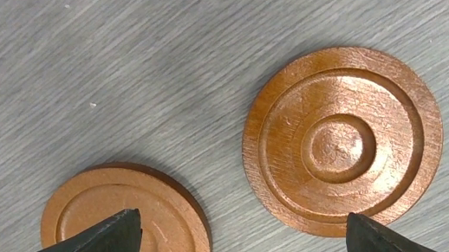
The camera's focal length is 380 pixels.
end effector to the orange-brown coaster @ <117, 187> axial: 56 mm
the ringed brown coaster @ <344, 127> offset from gripper (L/R): right 56 mm
forward gap from fingertips along the approach axis to the ringed brown coaster @ <344, 127>: 71 mm
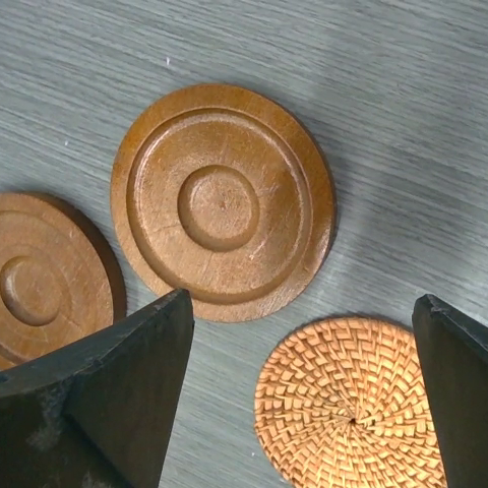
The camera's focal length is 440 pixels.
end effector to the ringed brown coaster @ <222, 192> axial: 71 mm
the ringed brown coaster @ <222, 192> offset from gripper (L/R): left 38 mm
forward gap from fingertips along the approach axis to the orange-brown ringed wooden coaster @ <29, 266>: 62 mm
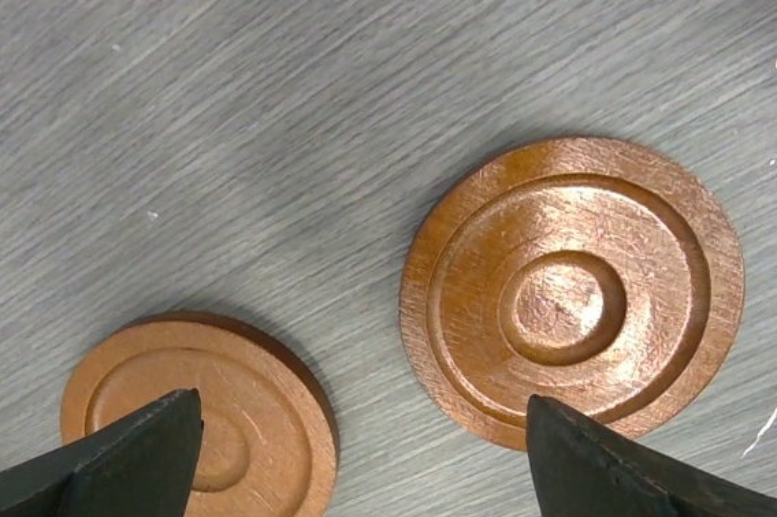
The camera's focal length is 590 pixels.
end effector to the paler tan ringed coaster @ <264, 472> axial: 25 mm
the paler tan ringed coaster @ <264, 472> offset from gripper (L/R): left 40 mm
forward gap from fingertips along the approach axis to the ringed brown coaster @ <571, 286>: 55 mm
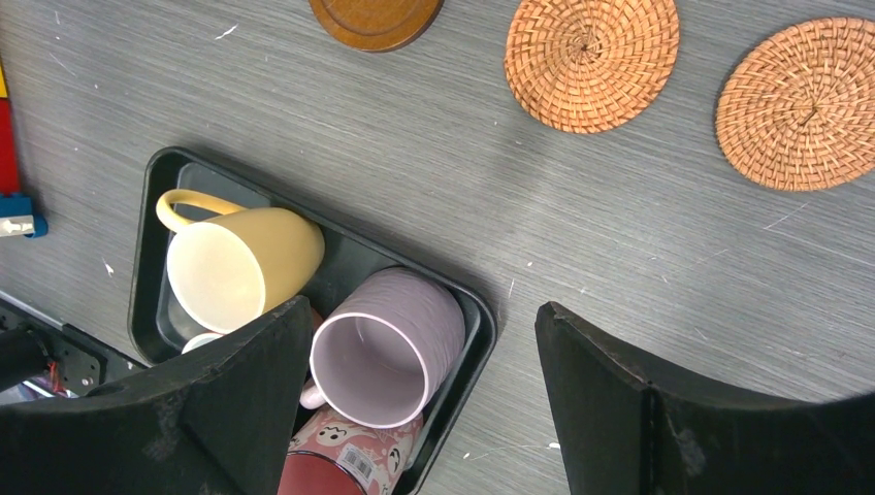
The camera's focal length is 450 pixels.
end effector to the woven orange coaster @ <590, 54> axial: 202 mm
the cup @ <368, 358> offset from gripper (L/R): left 50 mm
forward gap from fingertips along the approach axis to the cup @ <368, 358>: 93 mm
